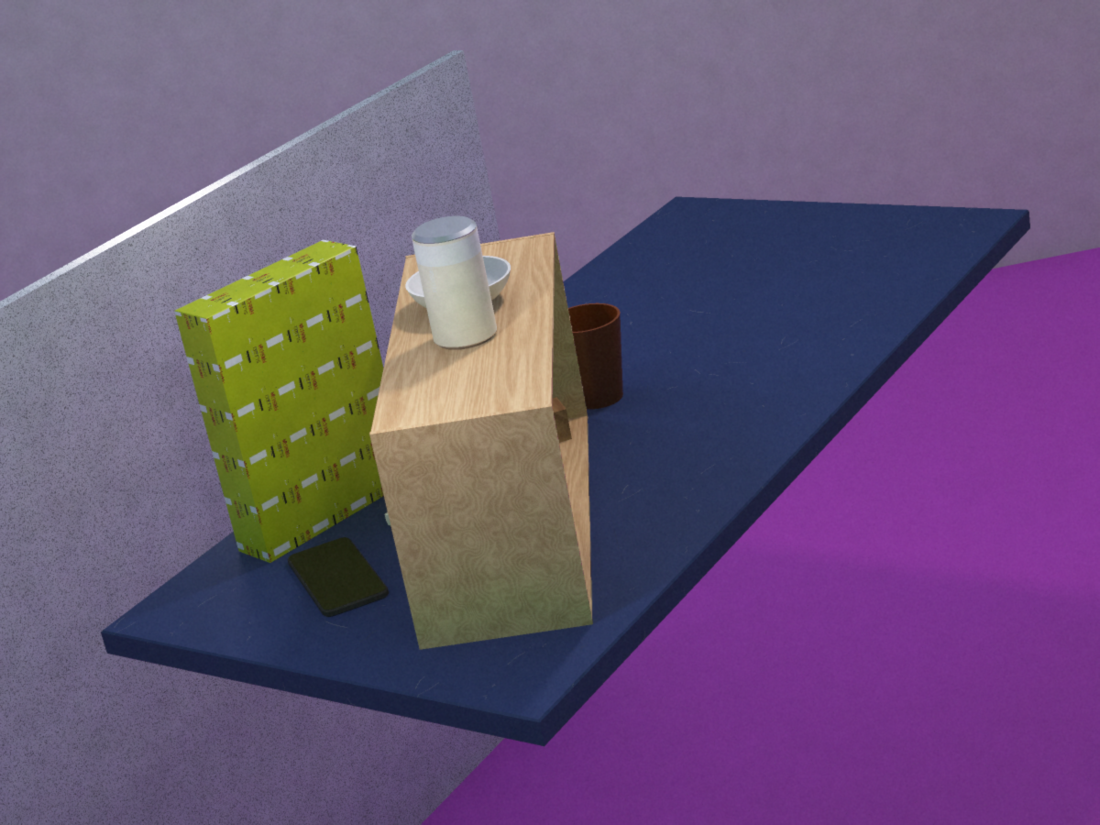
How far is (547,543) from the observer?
1961 millimetres

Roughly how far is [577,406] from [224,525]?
656 millimetres

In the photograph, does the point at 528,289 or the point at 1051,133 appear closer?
the point at 528,289

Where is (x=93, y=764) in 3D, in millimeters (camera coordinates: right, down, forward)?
(-594, 457, 2659)

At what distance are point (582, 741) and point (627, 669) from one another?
0.22 meters

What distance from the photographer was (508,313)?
6.990ft

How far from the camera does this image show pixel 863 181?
4833 mm

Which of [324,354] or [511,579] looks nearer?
[511,579]

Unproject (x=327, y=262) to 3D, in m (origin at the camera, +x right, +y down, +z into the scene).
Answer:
(-0.241, -0.162, 2.214)

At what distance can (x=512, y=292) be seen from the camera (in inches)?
85.96

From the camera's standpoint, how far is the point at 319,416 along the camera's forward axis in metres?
2.25

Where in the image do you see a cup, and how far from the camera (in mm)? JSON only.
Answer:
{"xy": [599, 352], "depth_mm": 2412}

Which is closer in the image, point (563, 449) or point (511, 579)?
point (511, 579)

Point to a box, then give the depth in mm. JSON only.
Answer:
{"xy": [289, 395], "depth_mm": 2209}

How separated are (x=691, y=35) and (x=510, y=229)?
61.4 cm

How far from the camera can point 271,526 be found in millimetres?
2225

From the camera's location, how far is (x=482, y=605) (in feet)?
6.53

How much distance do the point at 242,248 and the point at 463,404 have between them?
37.82 inches

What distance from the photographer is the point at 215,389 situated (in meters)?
2.16
